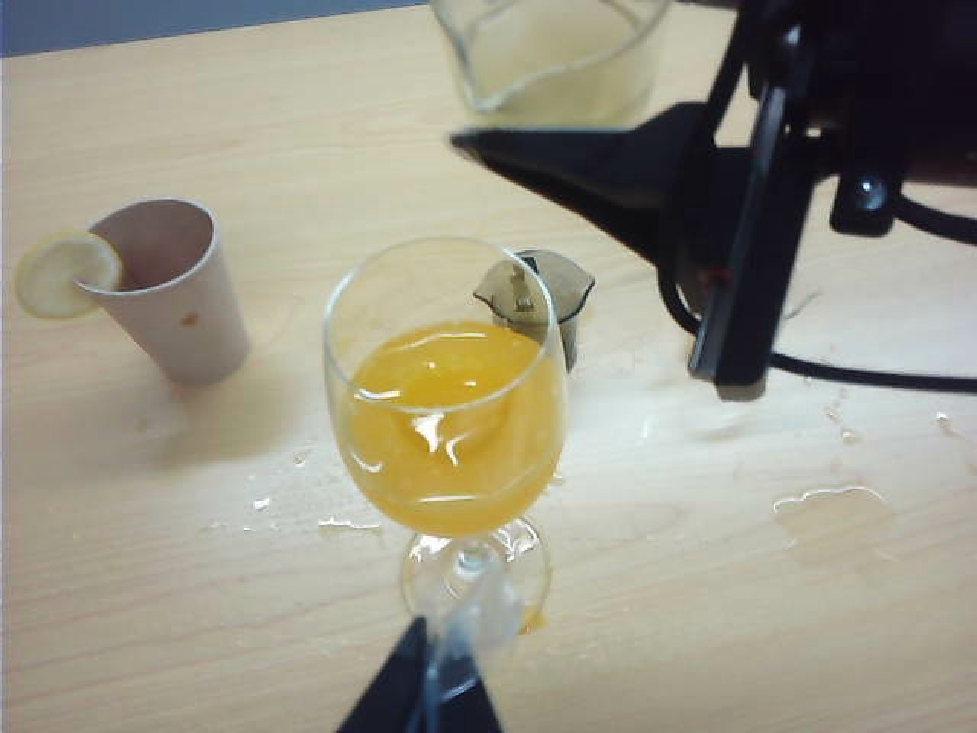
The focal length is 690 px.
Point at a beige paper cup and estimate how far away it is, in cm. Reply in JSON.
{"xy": [174, 301], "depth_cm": 35.9}
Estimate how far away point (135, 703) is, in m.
0.320
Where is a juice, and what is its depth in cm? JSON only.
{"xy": [452, 443], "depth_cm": 20.4}
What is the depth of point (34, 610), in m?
0.346
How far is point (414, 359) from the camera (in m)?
0.234
